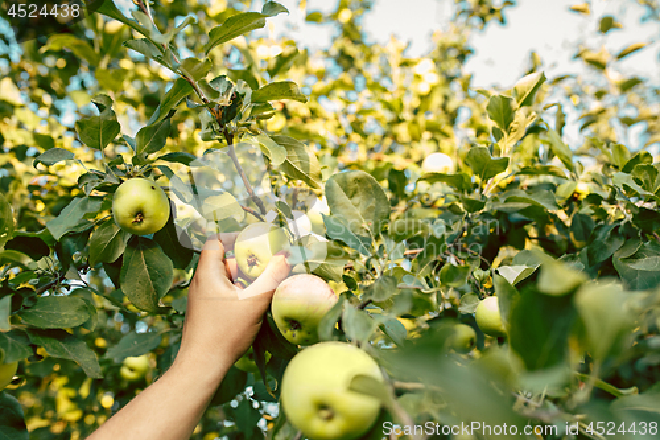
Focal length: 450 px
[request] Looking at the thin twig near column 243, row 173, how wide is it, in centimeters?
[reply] 0.7 cm.
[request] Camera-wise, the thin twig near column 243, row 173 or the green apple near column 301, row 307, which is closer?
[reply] The green apple.
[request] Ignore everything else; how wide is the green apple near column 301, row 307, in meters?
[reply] 0.070 m.
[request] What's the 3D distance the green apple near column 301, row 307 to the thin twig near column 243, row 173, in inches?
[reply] 7.3 in.
